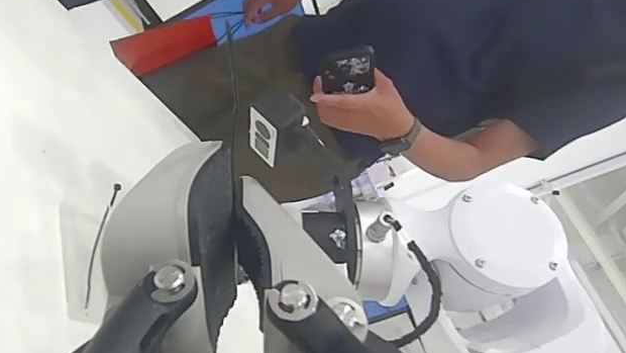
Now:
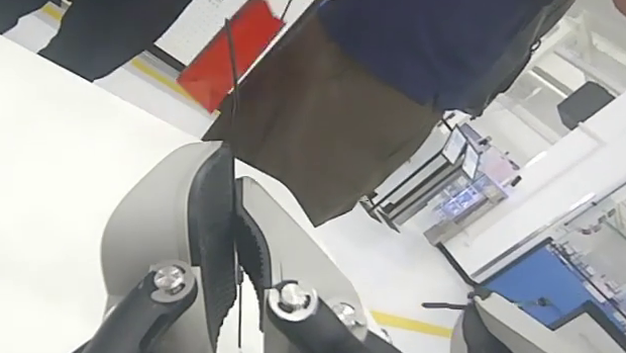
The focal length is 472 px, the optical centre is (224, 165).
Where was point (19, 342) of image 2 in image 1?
out of view
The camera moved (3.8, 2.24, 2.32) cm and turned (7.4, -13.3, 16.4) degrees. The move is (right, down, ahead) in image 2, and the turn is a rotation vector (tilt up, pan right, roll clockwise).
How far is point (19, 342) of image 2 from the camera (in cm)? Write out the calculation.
Match in image 1: out of view, so can't triangulate
Depth ~ 24.3 cm
